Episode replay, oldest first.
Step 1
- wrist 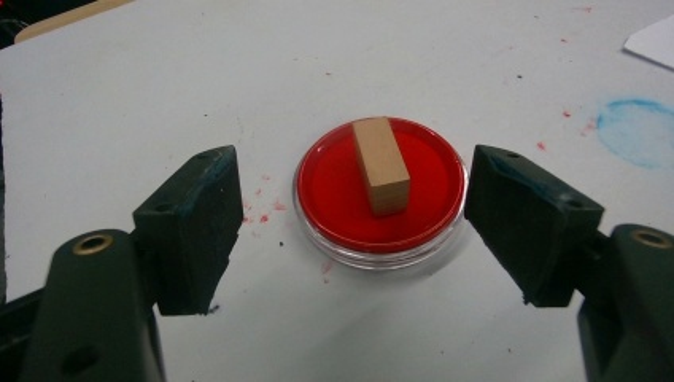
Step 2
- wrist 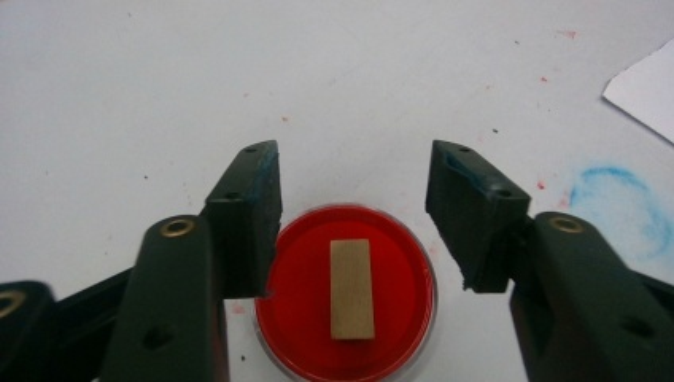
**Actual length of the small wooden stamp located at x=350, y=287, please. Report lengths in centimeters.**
3.5

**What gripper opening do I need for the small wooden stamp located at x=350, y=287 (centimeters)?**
1.4

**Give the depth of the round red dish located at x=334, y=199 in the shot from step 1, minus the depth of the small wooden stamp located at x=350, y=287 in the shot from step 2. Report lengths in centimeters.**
2.9

